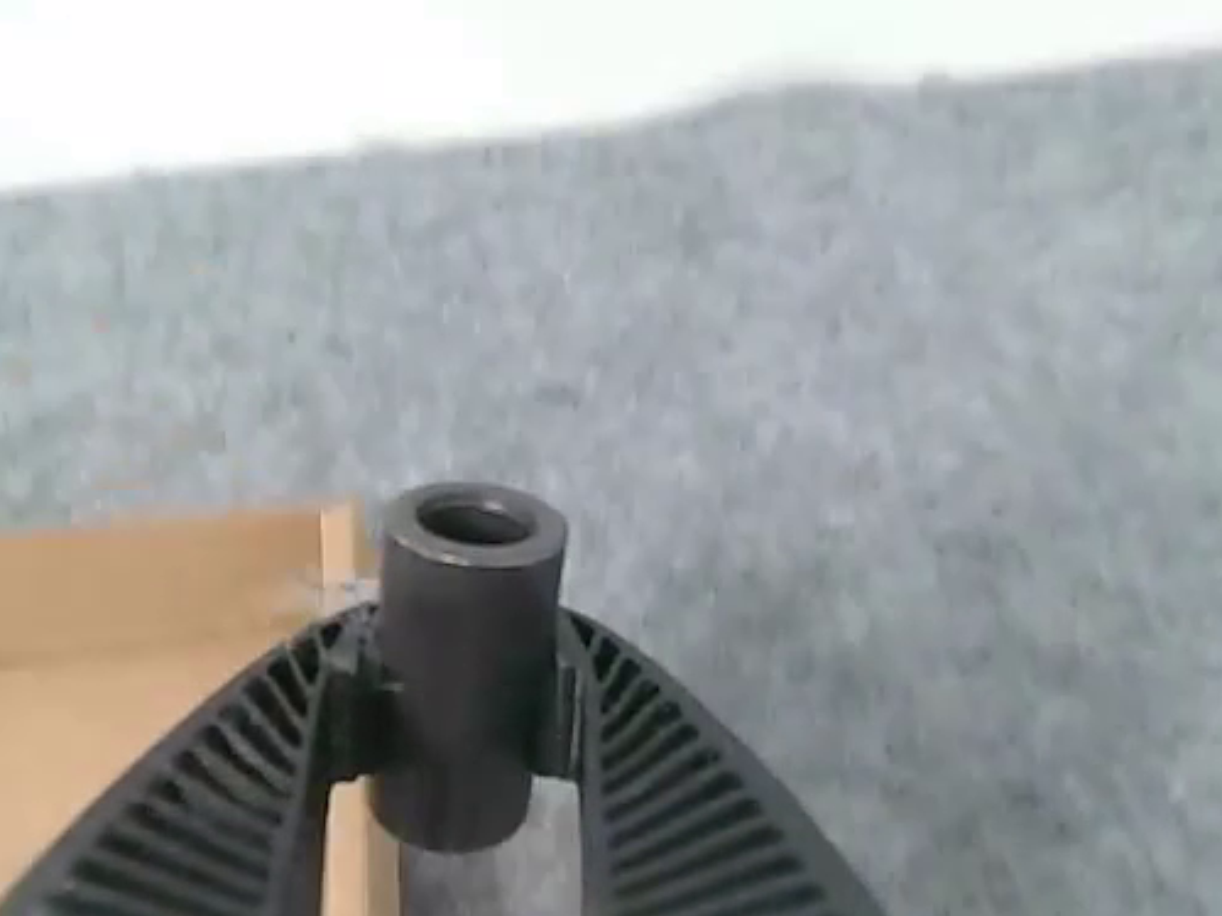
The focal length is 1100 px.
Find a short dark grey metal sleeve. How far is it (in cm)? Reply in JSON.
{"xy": [444, 794], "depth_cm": 12.0}
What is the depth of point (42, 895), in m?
0.083
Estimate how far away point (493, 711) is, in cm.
11.6
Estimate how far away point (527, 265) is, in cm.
39.1
